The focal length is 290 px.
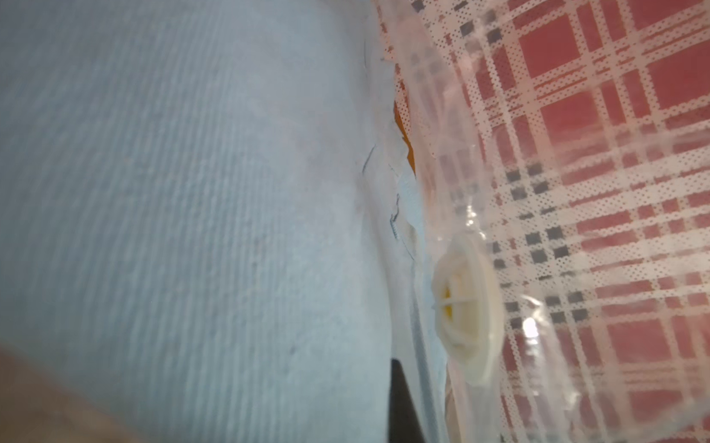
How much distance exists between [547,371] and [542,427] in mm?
113

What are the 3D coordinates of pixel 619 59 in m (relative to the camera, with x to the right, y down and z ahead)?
(0.399, -0.230, 0.420)

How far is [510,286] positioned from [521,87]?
0.33 meters

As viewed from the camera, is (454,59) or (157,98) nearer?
(157,98)

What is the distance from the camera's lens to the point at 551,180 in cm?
48.4

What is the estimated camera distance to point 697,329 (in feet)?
1.43

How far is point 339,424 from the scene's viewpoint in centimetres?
6.7

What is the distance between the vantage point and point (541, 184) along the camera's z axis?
491 mm

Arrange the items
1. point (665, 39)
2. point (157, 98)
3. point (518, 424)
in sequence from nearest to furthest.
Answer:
point (157, 98) → point (665, 39) → point (518, 424)

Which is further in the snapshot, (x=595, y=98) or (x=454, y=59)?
(x=454, y=59)

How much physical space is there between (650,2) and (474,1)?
24.2 cm

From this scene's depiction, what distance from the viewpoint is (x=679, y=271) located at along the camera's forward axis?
0.43 meters

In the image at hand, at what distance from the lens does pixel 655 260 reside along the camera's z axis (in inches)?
17.43

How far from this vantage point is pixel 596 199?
461 mm

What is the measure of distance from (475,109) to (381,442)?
0.55 m

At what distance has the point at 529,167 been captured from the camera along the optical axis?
1.621ft

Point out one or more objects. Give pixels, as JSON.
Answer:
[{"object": "white valve", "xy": [469, 306]}]

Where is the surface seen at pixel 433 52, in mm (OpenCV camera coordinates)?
(147, -296, 526)
